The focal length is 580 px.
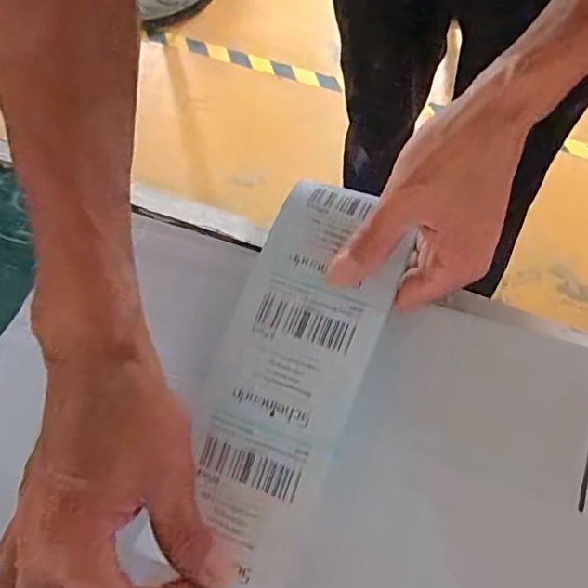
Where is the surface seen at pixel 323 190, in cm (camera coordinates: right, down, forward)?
(2.0, -6.3, 35.2)

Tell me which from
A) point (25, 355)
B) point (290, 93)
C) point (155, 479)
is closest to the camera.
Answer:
point (155, 479)

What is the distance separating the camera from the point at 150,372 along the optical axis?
0.274 meters

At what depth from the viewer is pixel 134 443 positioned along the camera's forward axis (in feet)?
0.868

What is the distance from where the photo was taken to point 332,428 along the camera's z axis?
0.307 metres

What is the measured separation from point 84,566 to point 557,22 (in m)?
0.329

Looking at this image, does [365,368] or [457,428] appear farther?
[457,428]

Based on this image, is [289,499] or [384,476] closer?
[289,499]

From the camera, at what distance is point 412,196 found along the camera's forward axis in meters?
0.291

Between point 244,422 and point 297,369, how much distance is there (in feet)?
0.131

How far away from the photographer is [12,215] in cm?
46.7

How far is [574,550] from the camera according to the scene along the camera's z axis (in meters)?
0.299

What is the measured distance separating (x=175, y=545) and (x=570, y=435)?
219mm

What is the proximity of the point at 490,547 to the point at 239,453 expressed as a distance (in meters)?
0.155

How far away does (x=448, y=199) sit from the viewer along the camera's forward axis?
289mm

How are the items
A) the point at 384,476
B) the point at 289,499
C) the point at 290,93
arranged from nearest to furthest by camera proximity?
1. the point at 289,499
2. the point at 384,476
3. the point at 290,93

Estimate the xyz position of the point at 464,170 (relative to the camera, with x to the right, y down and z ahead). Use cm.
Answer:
(8.8, -6.3, 28.5)

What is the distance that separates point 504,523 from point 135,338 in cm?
22.7

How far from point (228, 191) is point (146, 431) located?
1.129 m

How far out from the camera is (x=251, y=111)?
1383mm

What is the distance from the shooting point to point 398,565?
0.349 meters

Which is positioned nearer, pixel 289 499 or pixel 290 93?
pixel 289 499

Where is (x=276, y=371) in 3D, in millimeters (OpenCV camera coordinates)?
(-8, 42, 321)
